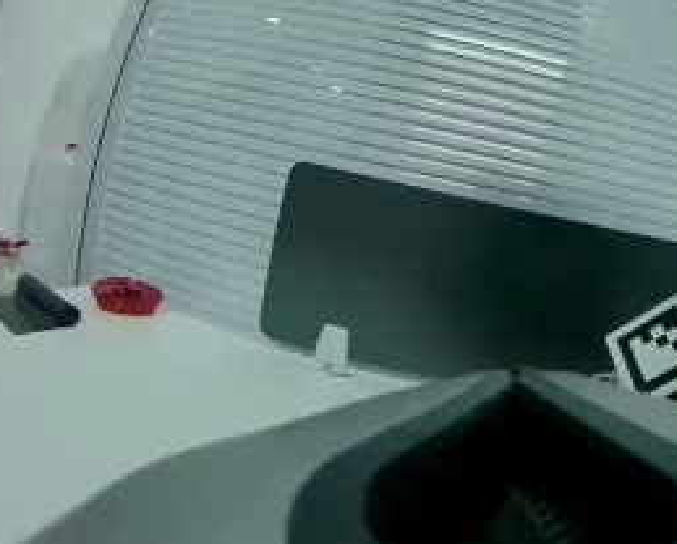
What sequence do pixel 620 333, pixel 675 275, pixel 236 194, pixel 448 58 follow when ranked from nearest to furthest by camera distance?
pixel 620 333 → pixel 675 275 → pixel 448 58 → pixel 236 194

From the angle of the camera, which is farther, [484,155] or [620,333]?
[484,155]

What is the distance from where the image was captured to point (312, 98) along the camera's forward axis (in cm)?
55.3

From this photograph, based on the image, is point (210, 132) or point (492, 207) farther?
point (210, 132)

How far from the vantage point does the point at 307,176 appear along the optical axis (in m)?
0.530

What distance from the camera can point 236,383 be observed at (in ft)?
1.560

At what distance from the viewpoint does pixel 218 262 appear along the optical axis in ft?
2.022

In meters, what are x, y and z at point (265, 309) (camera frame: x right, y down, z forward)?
(-0.098, 0.051, 0.570)

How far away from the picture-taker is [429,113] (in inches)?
19.90

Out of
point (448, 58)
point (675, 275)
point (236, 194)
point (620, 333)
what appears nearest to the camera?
point (620, 333)

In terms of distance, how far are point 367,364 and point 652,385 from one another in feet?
1.244

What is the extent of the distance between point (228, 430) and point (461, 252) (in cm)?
31.8

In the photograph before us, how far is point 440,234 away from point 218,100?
39.4cm

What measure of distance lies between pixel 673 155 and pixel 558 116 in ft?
0.625

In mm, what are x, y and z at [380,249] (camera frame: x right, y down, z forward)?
(51, -27, 511)

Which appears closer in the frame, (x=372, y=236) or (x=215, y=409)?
(x=215, y=409)

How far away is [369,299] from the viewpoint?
52.3 cm

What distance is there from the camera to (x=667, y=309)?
0.670 ft

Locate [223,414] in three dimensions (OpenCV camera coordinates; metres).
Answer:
(-0.116, 0.138, 0.412)

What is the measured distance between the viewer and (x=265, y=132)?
0.578 metres

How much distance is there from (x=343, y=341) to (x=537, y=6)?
553 mm

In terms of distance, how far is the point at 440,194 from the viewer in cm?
47.9

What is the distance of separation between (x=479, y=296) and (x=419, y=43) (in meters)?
0.368
